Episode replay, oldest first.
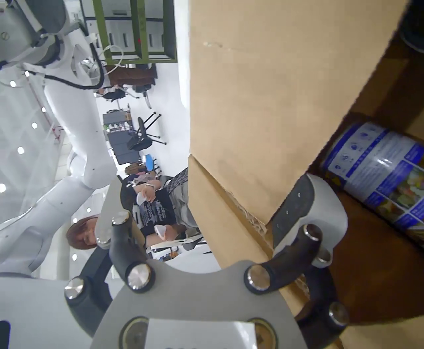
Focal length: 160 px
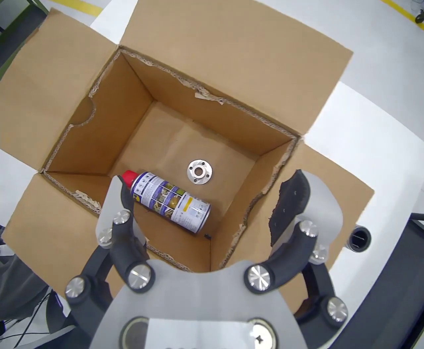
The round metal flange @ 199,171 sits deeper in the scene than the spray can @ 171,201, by six centimetres.
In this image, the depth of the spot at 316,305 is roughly six centimetres.
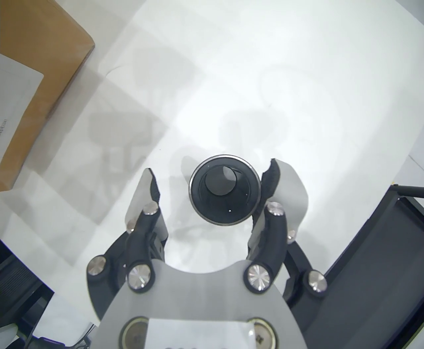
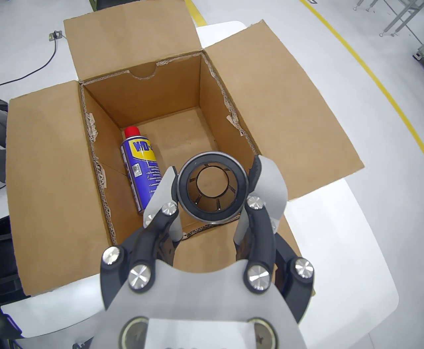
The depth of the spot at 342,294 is thirty-three centimetres.
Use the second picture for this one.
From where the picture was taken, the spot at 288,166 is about twenty-one centimetres away.
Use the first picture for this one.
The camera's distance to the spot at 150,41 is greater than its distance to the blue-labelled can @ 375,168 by one hundred twenty-seven centimetres.
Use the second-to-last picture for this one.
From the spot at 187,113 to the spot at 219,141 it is five centimetres.
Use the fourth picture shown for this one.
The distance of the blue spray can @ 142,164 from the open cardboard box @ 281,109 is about twenty-seven centimetres.
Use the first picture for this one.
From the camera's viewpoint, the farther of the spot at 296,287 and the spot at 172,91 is the spot at 172,91.
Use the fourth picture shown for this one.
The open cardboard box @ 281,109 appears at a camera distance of twenty-four centimetres.
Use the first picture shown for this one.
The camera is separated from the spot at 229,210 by fifteen centimetres.
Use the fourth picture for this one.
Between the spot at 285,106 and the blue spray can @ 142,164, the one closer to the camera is the spot at 285,106.
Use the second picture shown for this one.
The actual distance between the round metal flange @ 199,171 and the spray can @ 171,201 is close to ten centimetres.
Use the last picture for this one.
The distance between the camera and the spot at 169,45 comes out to twenty-eight centimetres.
